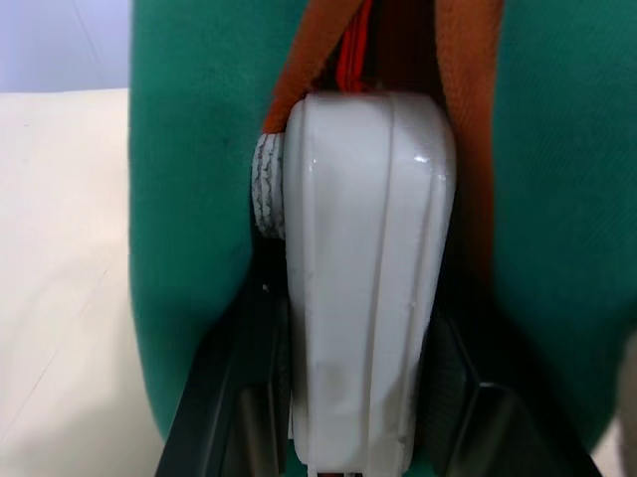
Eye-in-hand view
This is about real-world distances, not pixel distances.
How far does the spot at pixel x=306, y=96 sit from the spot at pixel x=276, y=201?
0.018 m
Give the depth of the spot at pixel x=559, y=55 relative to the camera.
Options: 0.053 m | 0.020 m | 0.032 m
0.053 m
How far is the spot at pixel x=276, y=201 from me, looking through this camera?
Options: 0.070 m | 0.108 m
0.070 m
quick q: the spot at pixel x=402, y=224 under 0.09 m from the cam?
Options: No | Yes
Yes
